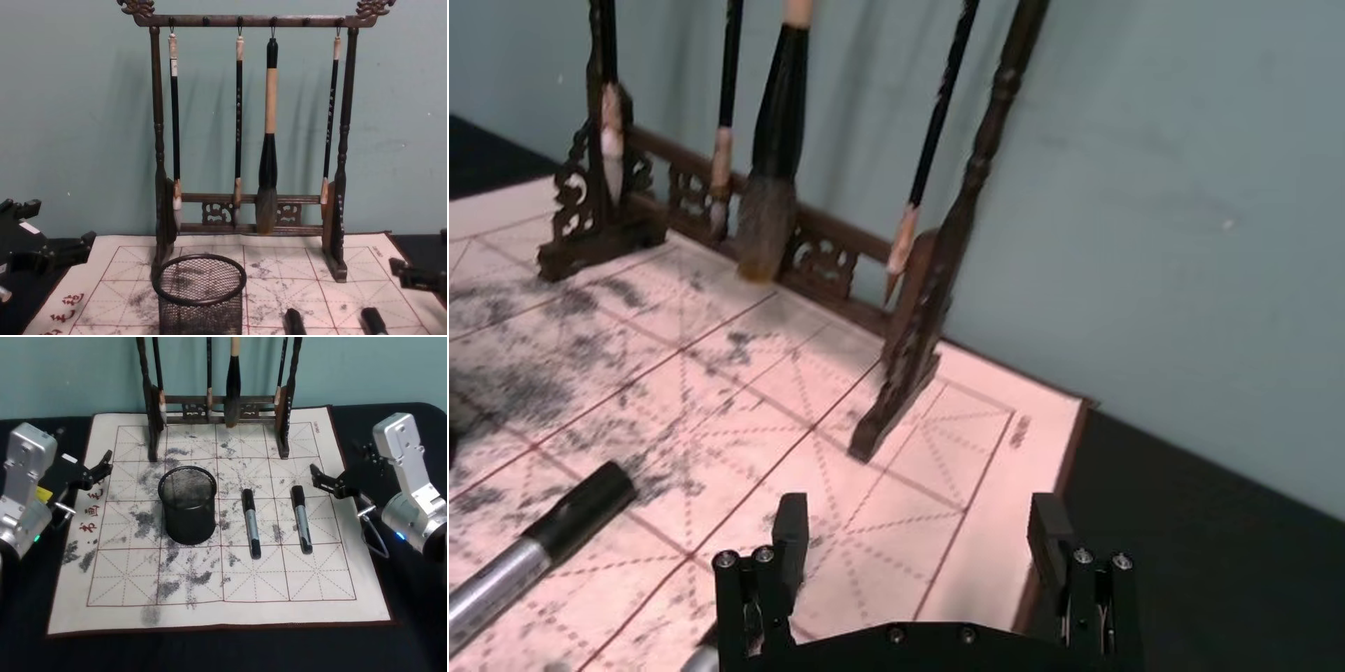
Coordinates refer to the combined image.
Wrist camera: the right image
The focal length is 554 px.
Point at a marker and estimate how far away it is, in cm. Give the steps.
Location: (532, 555)
Endpoints: (517, 541), (544, 574)
Size in pixels = sqrt((544 - 517)^2 + (574 - 541)^2) = 43 px
Real size ≈ 1.7 cm
Distance = focal length * real size / size in pixels = 554 * 1.7 / 43 = 21.9 cm
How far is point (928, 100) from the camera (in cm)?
37.9
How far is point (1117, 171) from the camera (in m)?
0.35
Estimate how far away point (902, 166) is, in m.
0.41
